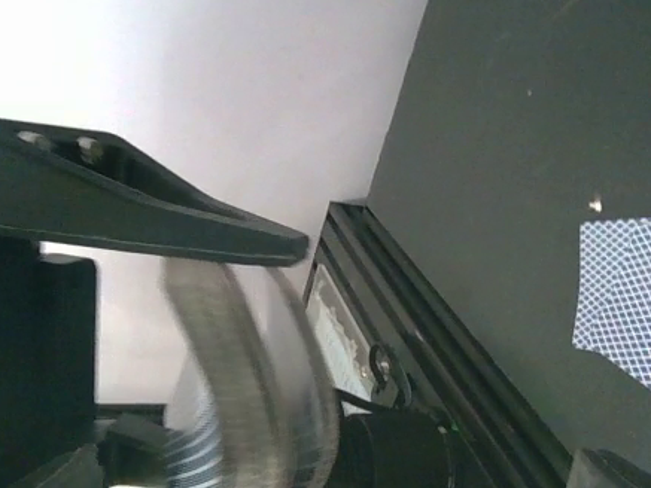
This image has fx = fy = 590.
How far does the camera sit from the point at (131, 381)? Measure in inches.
26.5 in
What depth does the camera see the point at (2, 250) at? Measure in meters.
0.138 m
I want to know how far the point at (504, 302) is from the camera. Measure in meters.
0.342 m
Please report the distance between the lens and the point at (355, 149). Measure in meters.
0.593 m
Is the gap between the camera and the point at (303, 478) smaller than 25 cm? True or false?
True
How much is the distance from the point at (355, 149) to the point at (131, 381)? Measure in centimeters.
37.1 cm
